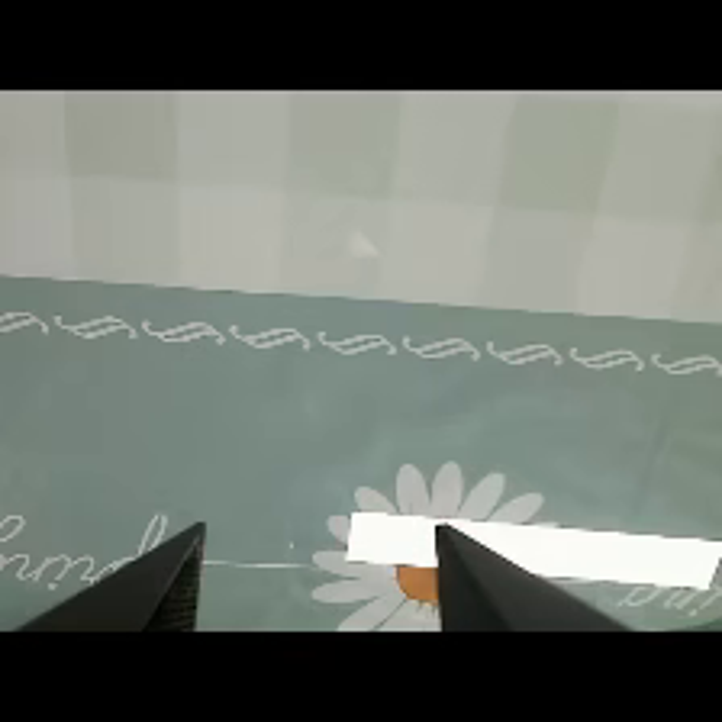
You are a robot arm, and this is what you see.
Question: What's the camera's distance to the spot at (317,249)?
[a] 0.826 meters
[b] 0.493 meters
[c] 0.176 meters
[d] 0.294 meters
Answer: [d]

Question: The spot at (417,449) vs the spot at (404,136), which is nearer the lens?
[a] the spot at (404,136)
[b] the spot at (417,449)
Answer: [a]

Question: What's the z-distance of the spot at (233,185) from the camera?
[a] 0.049 meters
[b] 0.088 meters
[c] 0.283 meters
[d] 0.157 meters
Answer: [c]

Question: Straight-line distance, the spot at (591,398) to the spot at (317,249)?
[a] 0.136 meters
[b] 0.097 meters
Answer: [a]

Question: Tell me how far into the scene the spot at (101,262) sits, measured from the camera.
[a] 0.521 meters
[b] 1.621 meters
[c] 0.919 meters
[d] 0.295 meters
Answer: [d]

Question: please estimate depth for the spot at (565,439)
[a] 0.331 meters
[b] 0.170 meters
[c] 0.087 meters
[d] 0.647 meters
Answer: [a]

Question: Estimate, in the real 3D scene, the distance from the spot at (417,449) to the spot at (404,136).
[a] 0.065 meters
[b] 0.015 meters
[c] 0.134 meters
[d] 0.031 meters
Answer: [c]

